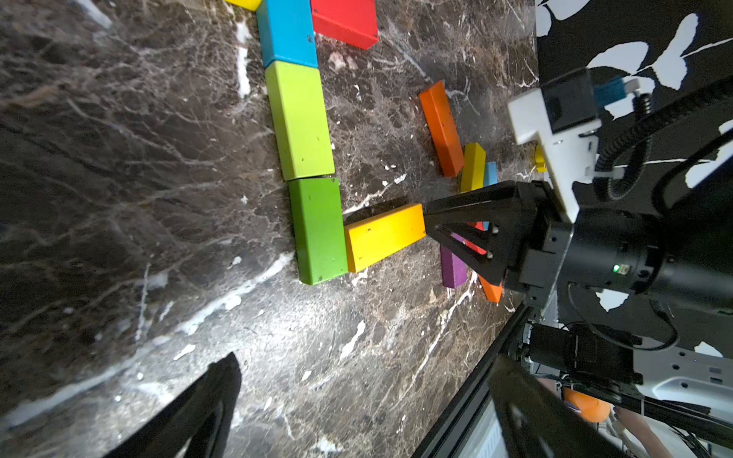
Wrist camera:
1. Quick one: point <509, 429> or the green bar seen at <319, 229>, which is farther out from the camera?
The green bar seen at <319, 229>.
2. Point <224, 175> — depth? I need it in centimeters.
Approx. 13.5 centimeters.
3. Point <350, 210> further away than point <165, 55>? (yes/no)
Yes.
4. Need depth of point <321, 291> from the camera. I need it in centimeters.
Approx. 17.6 centimeters.
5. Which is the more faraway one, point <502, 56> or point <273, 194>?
Point <502, 56>.
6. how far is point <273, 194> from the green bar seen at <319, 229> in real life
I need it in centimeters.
Approx. 3.4 centimeters.
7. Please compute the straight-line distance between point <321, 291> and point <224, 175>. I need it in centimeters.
Approx. 9.1 centimeters.
